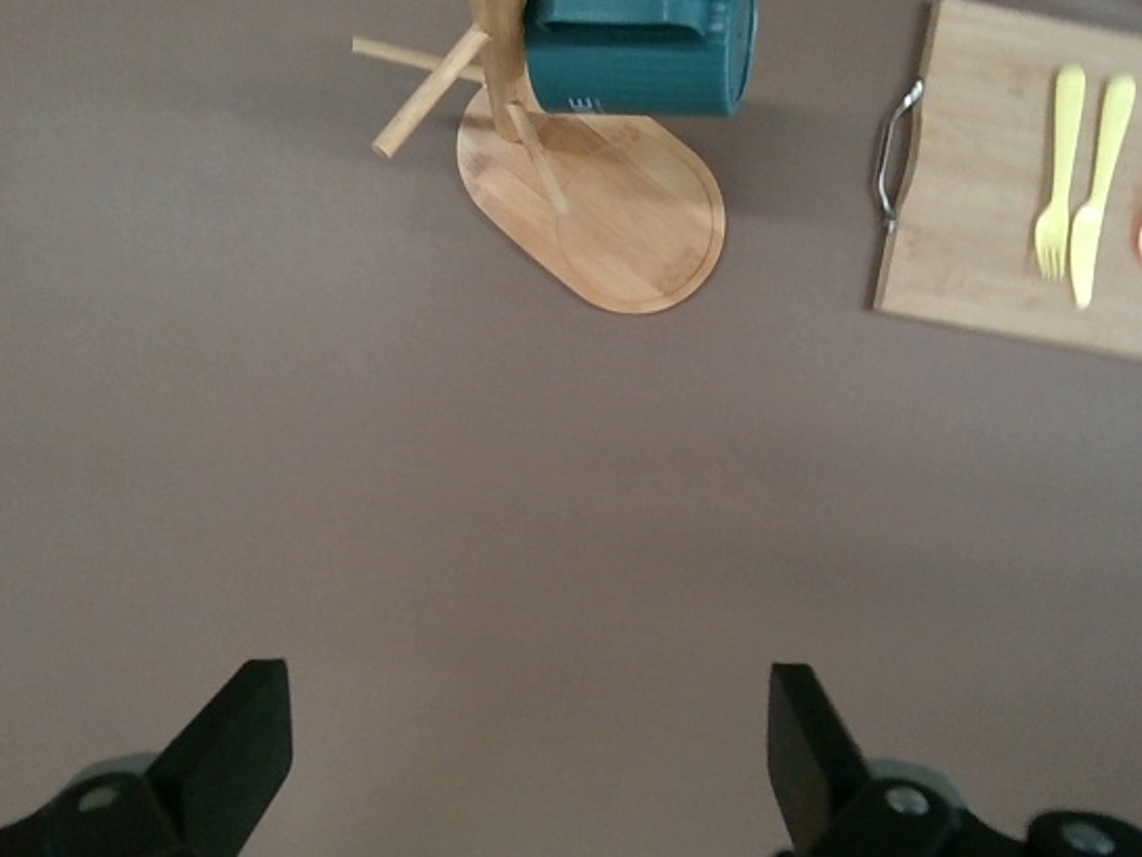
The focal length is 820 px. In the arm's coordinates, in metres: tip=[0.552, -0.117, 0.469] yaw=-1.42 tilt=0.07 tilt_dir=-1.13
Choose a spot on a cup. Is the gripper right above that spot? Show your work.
Cup: at (649, 28)
Where the gripper would land: (527, 443)
Gap right in the image ≈ 0.058 m
Gap up in the image ≈ 0.215 m
Image right, in the arm's axes = (cos(yaw), sin(yaw)) = (cos(-1.42), sin(-1.42)) = (0.150, -0.989)
Image up, in the arm's axes = (-sin(yaw), cos(yaw)) = (0.989, 0.150)
Move = gap right × image right + gap up × image up = 0.058 × (0.150, -0.989) + 0.215 × (0.989, 0.150) = (0.221, -0.025) m
New position = tip + move = (0.552, -0.117) + (0.221, -0.025) = (0.773, -0.142) m
Distance to move = √(0.221² + (-0.025)²) = 0.222 m
Lined up (within 0.02 m)? 0.222 ≥ 0.02, so no
